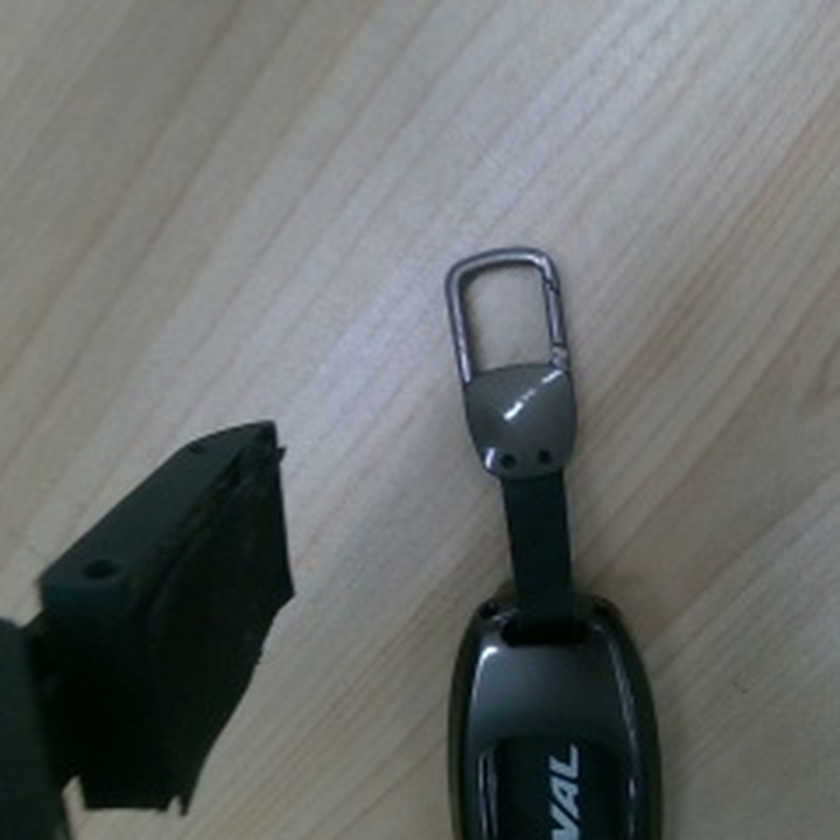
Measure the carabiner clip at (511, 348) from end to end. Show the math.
Physical size ≈ 4.4 cm
Edge pixels: (497, 249), (530, 478)
Size in the image = √((530 − 497)² + (478 − 249)²) = 231 px
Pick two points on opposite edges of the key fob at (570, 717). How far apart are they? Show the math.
Physical size ≈ 3.8 cm
Edge pixels: (453, 717), (652, 717)
Size in the image = 652 − 453 = 199 px
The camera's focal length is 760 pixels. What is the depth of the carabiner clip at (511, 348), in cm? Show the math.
Distance = focal length × physical size ÷ size in the image = 760 × 4.4 ÷ 231 = 14.5 cm
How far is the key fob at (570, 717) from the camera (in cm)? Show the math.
Distance = focal length × physical size ÷ size in the image = 760 × 3.8 ÷ 199 = 14.5 cm
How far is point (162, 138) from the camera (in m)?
0.151
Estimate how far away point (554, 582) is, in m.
0.142
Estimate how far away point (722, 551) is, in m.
0.150
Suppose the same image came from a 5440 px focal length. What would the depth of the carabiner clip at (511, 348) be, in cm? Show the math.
Distance = focal length × physical size ÷ size in the image = 5440 × 4.4 ÷ 231 = 103.6 cm
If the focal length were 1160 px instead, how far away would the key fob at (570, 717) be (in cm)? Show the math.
Distance = focal length × physical size ÷ size in the image = 1160 × 3.8 ÷ 199 = 22.2 cm
